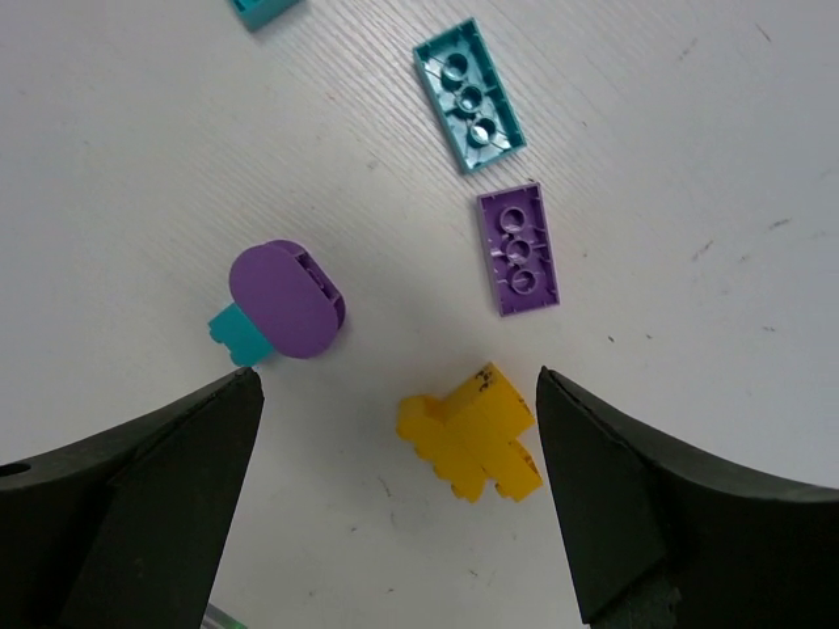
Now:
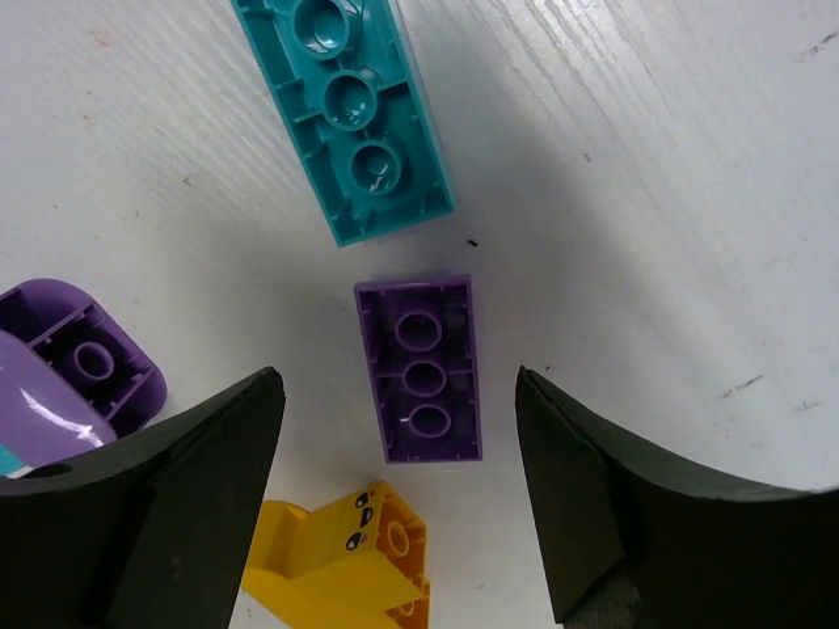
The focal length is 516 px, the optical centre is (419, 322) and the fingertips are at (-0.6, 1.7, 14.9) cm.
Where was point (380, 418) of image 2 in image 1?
[494, 286]
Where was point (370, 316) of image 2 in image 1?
[487, 213]
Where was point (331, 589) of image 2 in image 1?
[473, 425]
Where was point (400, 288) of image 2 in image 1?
[503, 193]
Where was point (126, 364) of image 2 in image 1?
[325, 290]
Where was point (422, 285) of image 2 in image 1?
[514, 189]
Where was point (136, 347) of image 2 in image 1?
[330, 282]
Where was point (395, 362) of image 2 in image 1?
[501, 244]
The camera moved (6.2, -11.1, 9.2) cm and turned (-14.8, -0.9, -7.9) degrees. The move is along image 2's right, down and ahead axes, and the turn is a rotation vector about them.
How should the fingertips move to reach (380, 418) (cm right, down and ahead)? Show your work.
In image 1: (494, 286)
Lens distortion: small
Without the rotation = (494, 286) rotated by (14.8, 0.9, 7.9) degrees = (520, 159)
Parallax in y = 159 - 418 = -259 px
Pixels from centre = 159 - 322 = -163 px
Depth = (focal length * move down - pixels from centre * move ahead) / parallax = (516 * (-11.1) - (-163) * 9.2) / (-259) = (-5727.6 - (-1499.6)) / (-259) = -4228 / (-259) = 16.3 cm
Right of the camera = (x - centre x) * depth / focal length = (380 - 419) * 16.3 / 516 = -1.2 cm
Down from the camera = (y - centre y) * depth / focal length = (418 - 322) * 16.3 / 516 = 3.0 cm
Offset = (right, down, depth) - fingertips = (-1.2, 3.0, 16.3) - (-0.6, 1.7, 14.9) = (-0.6, 1.3, 1.4) cm
Between the fingers? no
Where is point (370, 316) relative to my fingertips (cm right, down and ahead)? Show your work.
In image 1: (487, 213)
Lens distortion: small
Without the rotation = (487, 213) rotated by (14.8, 0.9, 7.9) degrees = (527, 75)
Parallax in y = 75 - 316 = -241 px
Pixels from centre = 75 - 322 = -247 px
Depth = (focal length * move down - pixels from centre * move ahead) / parallax = (516 * (-11.1) - (-247) * 9.2) / (-241) = (-5727.6 - (-2272.4)) / (-241) = -3455.2 / (-241) = 14.3 cm
Right of the camera = (x - centre x) * depth / focal length = (370 - 419) * 14.3 / 516 = -1.4 cm
Down from the camera = (y - centre y) * depth / focal length = (316 - 322) * 14.3 / 516 = -0.2 cm
Offset = (right, down, depth) - fingertips = (-1.4, -0.2, 14.3) - (-0.6, 1.7, 14.9) = (-0.8, -1.9, -0.6) cm
Between the fingers? maybe
